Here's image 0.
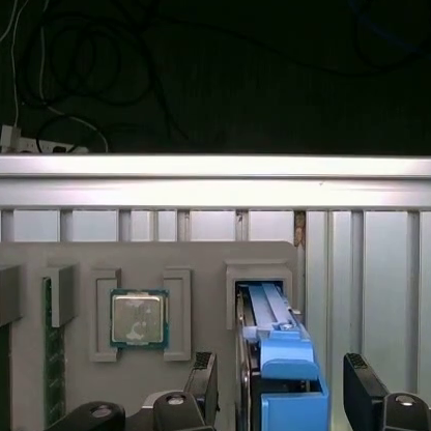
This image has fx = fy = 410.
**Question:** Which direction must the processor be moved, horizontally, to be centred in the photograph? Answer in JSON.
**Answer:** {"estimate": "right"}

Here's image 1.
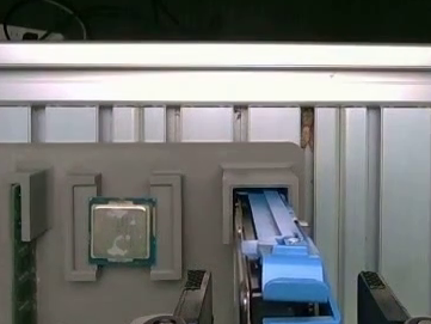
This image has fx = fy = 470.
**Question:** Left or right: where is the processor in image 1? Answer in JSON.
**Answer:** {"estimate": "left"}

